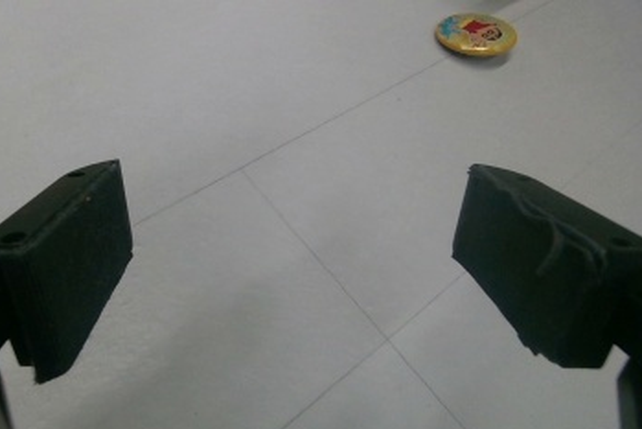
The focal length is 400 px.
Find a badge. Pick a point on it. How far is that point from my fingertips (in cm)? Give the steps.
Where the fingertips would meet: pixel (284, 203), depth ≈ 10.8 cm
Badge: pixel (477, 35), depth ≈ 22.4 cm
Forward = object depth - fingertip depth = 22.4 - 10.8 = 11.6 cm
Right of the fingertips ≈ 11.4 cm
Down from the fingertips ≈ -10.0 cm
Distance = √(forward² + right² + down²) = √(11.6² + 11.4² + (-10.0)²) = 19.1 cm
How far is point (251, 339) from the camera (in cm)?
13.9
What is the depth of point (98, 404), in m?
0.13
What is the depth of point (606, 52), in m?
0.24
